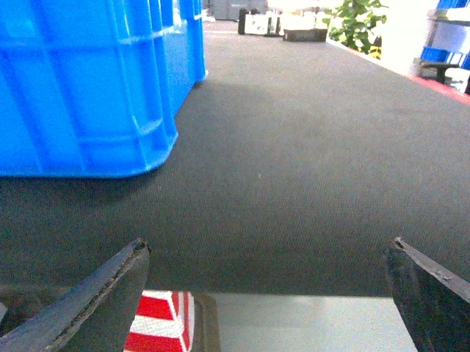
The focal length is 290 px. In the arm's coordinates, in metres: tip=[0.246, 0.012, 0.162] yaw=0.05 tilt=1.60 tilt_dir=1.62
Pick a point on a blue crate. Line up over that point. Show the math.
Blue crate: pixel (98, 73)
Going straight down, the gripper lands at: (260, 334)
Error right in the picture ≈ -0.096 m
Error up in the picture ≈ 0.104 m
Picture right, in the arm's axes = (cos(yaw), sin(yaw)) = (cos(0.05), sin(0.05)) = (0.999, 0.050)
Picture up, in the arm's axes = (-sin(yaw), cos(yaw)) = (-0.050, 0.999)
Move = error right × picture right + error up × picture up = -0.096 × (0.999, 0.050) + 0.104 × (-0.050, 0.999) = (-0.101, 0.099) m
Target = tip + move = (0.246, 0.012) + (-0.101, 0.099) = (0.145, 0.111) m
Distance to move = √((-0.101)² + 0.099²) = 0.141 m
Already lined up (within 0.02 m)? 0.141 ≥ 0.02, so no
